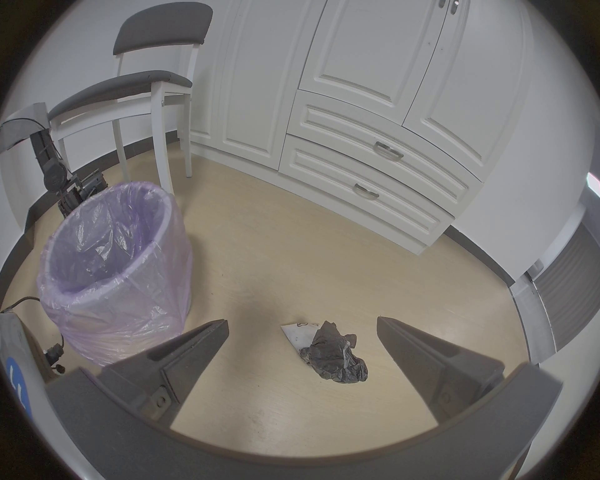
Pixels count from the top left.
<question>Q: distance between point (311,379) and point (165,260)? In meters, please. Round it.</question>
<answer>approx. 0.35 m</answer>
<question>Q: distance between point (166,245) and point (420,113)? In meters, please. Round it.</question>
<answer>approx. 0.74 m</answer>
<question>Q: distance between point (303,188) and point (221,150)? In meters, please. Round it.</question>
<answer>approx. 0.51 m</answer>
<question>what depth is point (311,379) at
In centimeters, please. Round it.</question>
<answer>approx. 28 cm</answer>
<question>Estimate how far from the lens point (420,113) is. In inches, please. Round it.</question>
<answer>approx. 15 in</answer>
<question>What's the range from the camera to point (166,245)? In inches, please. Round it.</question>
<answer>approx. 7 in</answer>
